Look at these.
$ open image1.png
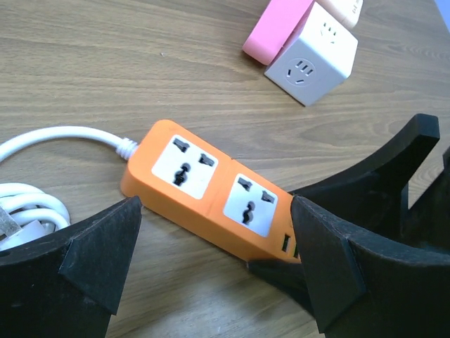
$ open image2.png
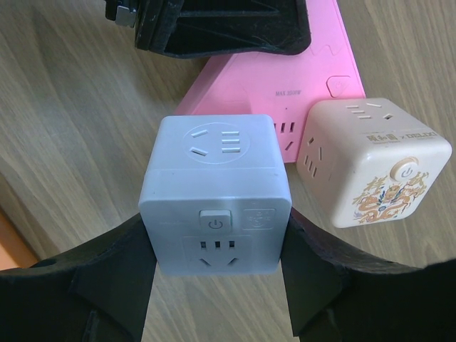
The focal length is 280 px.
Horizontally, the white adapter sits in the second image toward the right.
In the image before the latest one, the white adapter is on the right.
